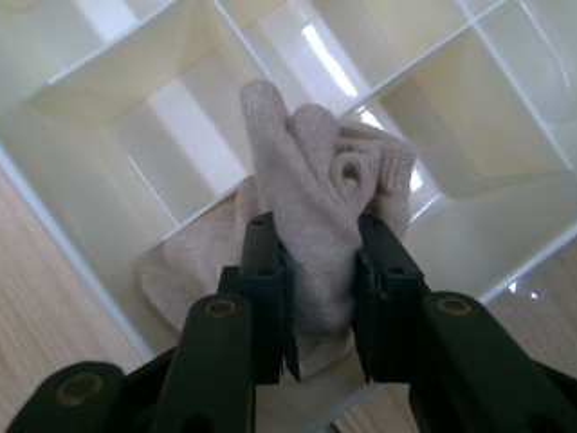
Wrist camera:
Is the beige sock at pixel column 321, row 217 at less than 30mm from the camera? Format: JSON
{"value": false}
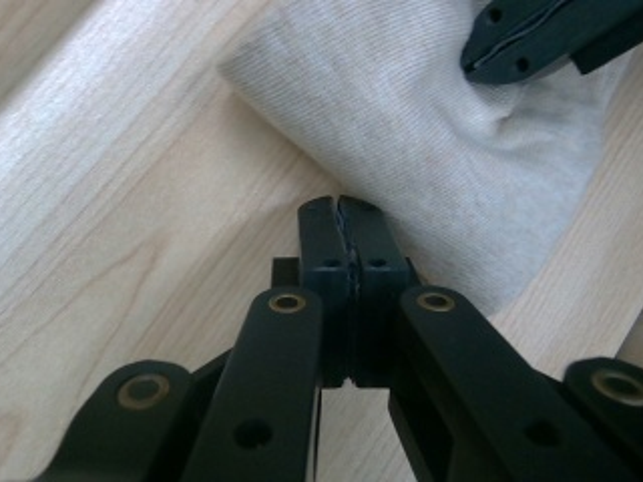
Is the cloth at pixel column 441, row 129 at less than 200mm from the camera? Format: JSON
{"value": true}
